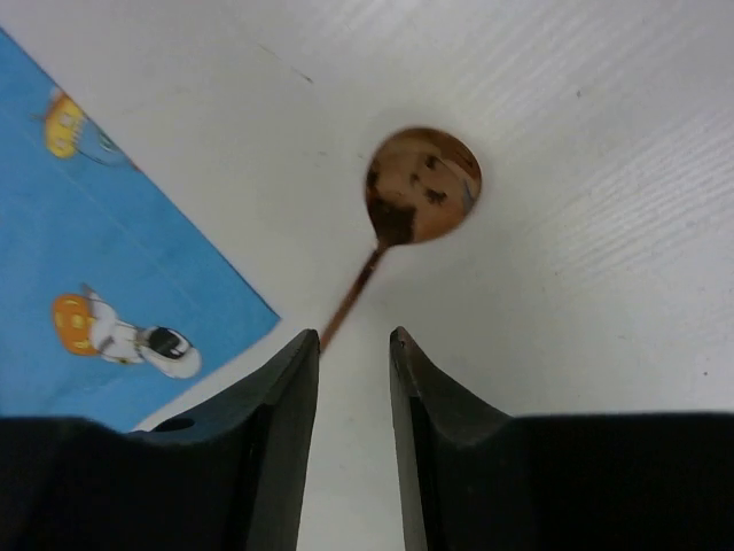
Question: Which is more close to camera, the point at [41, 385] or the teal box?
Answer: The camera can't see the teal box from here.

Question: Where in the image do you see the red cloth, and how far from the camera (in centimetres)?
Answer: The camera can't see the red cloth from here.

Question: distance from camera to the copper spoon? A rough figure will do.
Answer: 18 centimeters from the camera.

